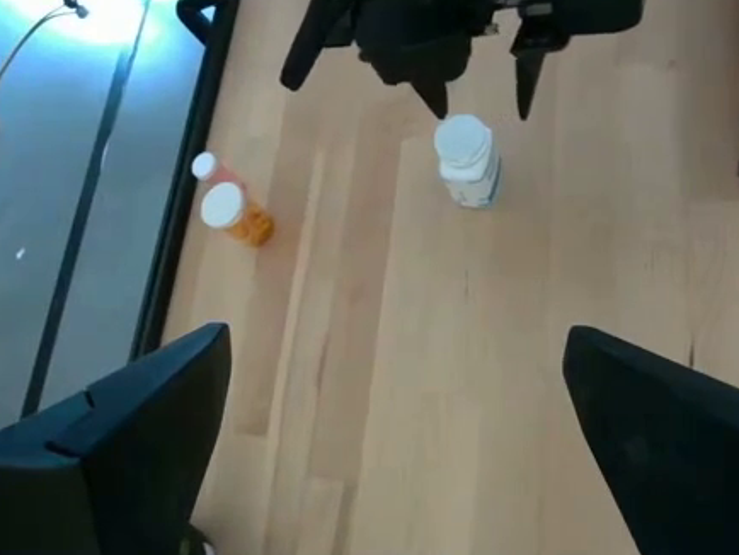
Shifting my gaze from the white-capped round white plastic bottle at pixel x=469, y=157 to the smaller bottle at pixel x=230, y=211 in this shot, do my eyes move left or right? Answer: left
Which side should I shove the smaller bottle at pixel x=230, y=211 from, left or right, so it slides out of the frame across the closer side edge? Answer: right
